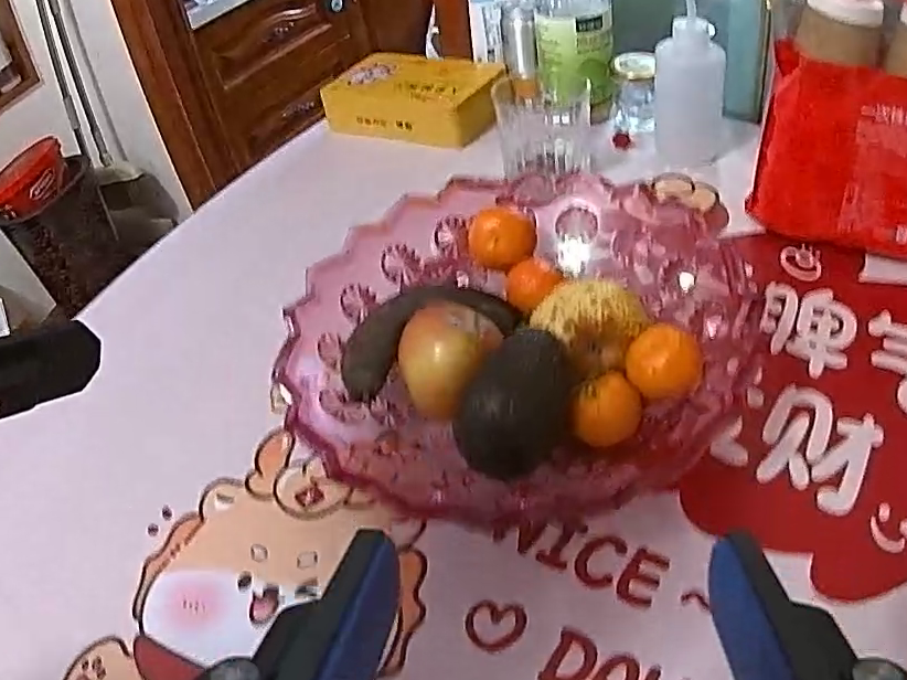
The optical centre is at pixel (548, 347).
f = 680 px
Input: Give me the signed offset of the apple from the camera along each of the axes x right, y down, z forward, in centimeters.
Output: (-5.9, -1.1, 36.0)
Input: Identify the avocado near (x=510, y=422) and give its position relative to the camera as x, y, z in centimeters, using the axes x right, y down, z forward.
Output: (-2.1, 2.7, 32.9)
